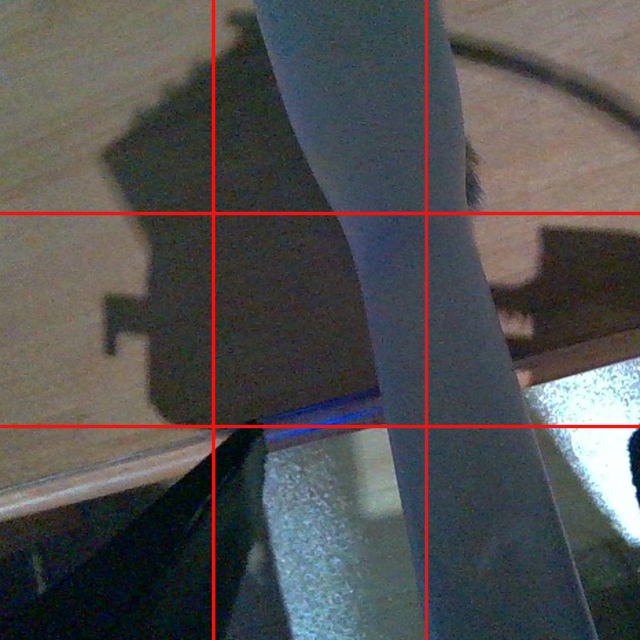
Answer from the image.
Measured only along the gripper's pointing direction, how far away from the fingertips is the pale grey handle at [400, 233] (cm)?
about 1.7 cm
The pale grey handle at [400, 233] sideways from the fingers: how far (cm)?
0.8 cm to the left
